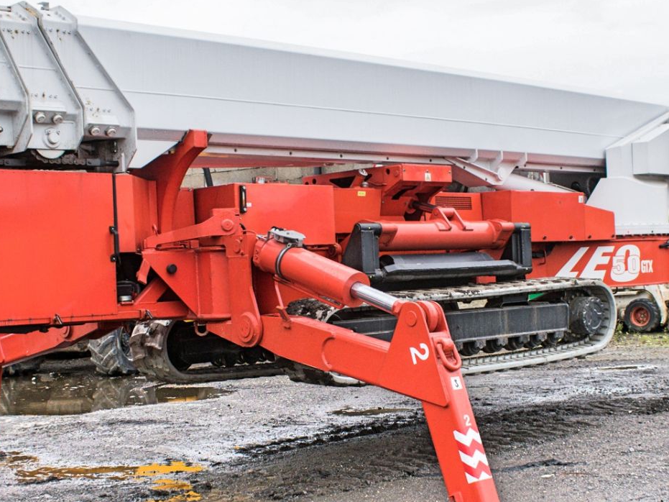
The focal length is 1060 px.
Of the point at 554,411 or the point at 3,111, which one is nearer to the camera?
the point at 3,111

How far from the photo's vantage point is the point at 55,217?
5878 millimetres

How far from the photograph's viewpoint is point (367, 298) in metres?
5.06

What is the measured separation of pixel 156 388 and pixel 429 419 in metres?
7.53

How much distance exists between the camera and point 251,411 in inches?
371

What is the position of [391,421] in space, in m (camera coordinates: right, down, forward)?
(0.45, 1.35, 8.34)

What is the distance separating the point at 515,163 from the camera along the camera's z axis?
799 centimetres

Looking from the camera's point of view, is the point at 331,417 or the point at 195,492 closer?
the point at 195,492

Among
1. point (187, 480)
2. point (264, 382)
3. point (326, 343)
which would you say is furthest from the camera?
point (264, 382)

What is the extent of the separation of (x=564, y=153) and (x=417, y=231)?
81.5 inches

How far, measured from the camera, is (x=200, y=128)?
6330 mm

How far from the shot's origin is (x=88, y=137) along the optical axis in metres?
6.06

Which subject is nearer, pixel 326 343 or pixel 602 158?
pixel 326 343

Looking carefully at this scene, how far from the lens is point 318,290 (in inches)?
212

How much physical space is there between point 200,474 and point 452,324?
186 cm

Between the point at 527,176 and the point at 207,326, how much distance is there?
125 inches

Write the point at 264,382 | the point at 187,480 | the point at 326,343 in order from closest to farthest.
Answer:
the point at 326,343 → the point at 187,480 → the point at 264,382

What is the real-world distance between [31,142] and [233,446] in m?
2.89

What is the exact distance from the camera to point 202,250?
20.2 feet

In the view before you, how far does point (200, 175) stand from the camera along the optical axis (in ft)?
23.1

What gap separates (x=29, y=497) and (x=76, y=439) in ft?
6.94

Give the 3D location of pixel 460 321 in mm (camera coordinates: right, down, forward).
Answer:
(815, 456, 6763)

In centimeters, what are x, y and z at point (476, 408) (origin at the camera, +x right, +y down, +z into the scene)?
(119, 132, 880)
